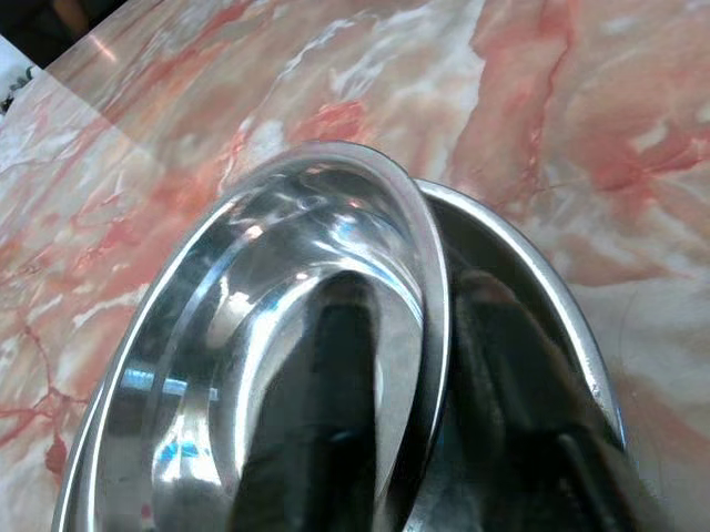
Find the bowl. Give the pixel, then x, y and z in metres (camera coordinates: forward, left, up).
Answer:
(279, 278), at (0.174, 0.029, -0.007)

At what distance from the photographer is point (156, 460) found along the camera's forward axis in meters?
0.15

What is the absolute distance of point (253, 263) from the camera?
17.5 cm

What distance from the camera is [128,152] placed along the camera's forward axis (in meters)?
0.38

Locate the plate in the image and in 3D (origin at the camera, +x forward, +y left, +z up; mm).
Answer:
(544,300), at (113, -48, -10)

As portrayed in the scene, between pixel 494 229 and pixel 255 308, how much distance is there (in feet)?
0.32

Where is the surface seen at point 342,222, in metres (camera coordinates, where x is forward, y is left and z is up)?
(0.153, 0.004, 0.013)

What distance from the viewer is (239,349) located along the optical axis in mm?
175

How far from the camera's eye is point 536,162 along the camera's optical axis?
0.590ft

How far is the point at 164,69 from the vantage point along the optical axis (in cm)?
44.4

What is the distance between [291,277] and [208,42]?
35.1 cm

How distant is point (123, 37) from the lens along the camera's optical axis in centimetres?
57.5

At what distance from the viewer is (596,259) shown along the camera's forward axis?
148 mm

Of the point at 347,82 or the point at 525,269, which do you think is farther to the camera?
the point at 347,82

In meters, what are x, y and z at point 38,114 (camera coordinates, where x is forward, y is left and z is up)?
(0.576, 0.408, 0.189)

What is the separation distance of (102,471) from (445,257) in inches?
5.25

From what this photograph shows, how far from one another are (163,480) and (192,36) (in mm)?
443

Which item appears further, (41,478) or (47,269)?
(47,269)

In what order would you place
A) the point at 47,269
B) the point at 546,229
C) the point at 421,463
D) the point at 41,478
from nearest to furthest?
the point at 421,463, the point at 546,229, the point at 41,478, the point at 47,269
